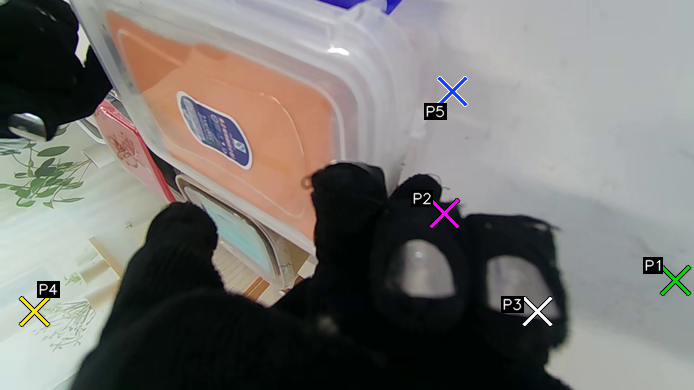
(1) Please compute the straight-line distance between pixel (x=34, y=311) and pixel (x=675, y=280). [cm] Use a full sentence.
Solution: The 3D distance between pixel (x=34, y=311) and pixel (x=675, y=280) comes to 76.9 cm.
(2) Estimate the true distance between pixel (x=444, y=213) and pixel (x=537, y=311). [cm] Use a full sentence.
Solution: The vector from pixel (x=444, y=213) to pixel (x=537, y=311) has a length of 2.8 cm.
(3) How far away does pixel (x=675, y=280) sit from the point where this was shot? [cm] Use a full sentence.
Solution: The depth of pixel (x=675, y=280) is 14.4 cm.
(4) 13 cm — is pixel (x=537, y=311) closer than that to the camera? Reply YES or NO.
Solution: YES
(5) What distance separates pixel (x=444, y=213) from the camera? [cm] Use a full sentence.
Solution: From where the picture was taken, pixel (x=444, y=213) is about 7.5 cm away.
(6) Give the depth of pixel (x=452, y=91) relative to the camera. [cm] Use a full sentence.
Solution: Relative to the camera, pixel (x=452, y=91) sits at a depth of 15.3 cm.
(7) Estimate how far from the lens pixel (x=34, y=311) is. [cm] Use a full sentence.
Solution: Measured from the camera, pixel (x=34, y=311) is 47.6 cm away.
